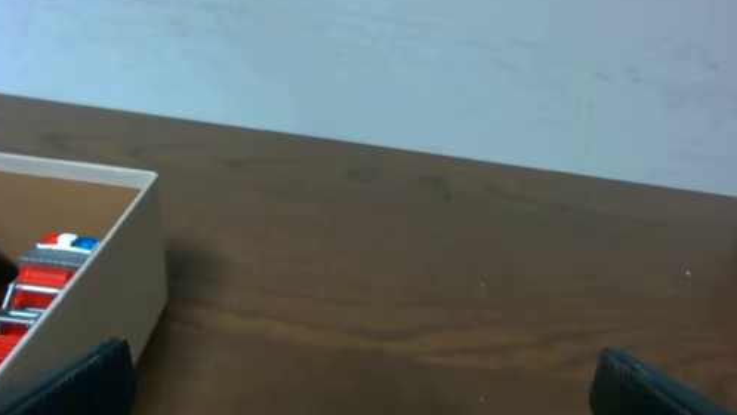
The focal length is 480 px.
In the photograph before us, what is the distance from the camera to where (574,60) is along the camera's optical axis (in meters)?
0.56

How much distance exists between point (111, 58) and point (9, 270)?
0.34 metres

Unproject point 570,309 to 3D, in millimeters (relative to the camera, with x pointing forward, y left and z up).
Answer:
(395, -165, -83)

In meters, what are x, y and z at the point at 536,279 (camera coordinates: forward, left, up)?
(0.423, -0.146, -0.063)

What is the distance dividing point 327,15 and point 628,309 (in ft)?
1.38

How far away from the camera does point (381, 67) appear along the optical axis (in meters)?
0.56

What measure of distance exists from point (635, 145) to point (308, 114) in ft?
1.37

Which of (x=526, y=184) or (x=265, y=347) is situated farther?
(x=526, y=184)

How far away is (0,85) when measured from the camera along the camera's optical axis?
57.6 centimetres

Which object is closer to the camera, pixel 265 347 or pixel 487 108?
pixel 265 347

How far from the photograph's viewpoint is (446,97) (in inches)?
23.03

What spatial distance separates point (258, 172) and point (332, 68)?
0.16m

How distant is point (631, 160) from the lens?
627 millimetres

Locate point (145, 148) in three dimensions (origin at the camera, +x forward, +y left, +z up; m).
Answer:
(0.517, 0.244, 0.064)

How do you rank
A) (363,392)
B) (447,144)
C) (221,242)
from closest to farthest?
(363,392), (221,242), (447,144)

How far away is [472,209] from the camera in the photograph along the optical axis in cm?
51.5

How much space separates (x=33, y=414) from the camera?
0.07 metres

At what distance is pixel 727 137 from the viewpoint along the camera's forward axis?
2.001 ft

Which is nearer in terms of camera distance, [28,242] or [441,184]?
[28,242]

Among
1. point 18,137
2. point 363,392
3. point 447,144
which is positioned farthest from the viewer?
point 447,144

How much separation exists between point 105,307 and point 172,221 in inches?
7.82

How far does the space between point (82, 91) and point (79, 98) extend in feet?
0.04

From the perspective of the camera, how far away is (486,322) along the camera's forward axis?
36.6 centimetres
